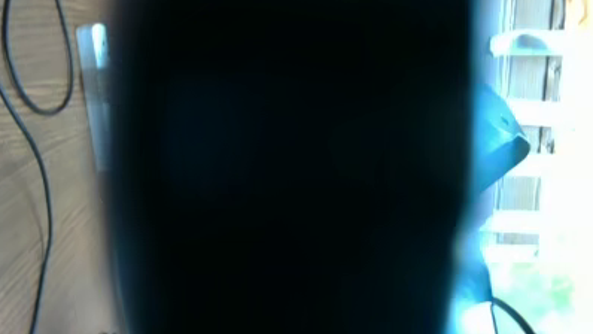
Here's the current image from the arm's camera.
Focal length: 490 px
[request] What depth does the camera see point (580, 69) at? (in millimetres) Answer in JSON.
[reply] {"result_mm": 1043}
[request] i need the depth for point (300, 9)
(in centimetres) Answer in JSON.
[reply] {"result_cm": 8.5}
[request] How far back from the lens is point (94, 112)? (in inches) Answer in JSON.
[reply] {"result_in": 26.6}
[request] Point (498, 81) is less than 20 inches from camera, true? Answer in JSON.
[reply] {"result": false}
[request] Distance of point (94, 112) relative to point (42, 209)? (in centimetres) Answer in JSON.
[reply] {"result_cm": 20.0}
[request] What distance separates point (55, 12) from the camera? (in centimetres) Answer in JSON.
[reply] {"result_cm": 56.2}
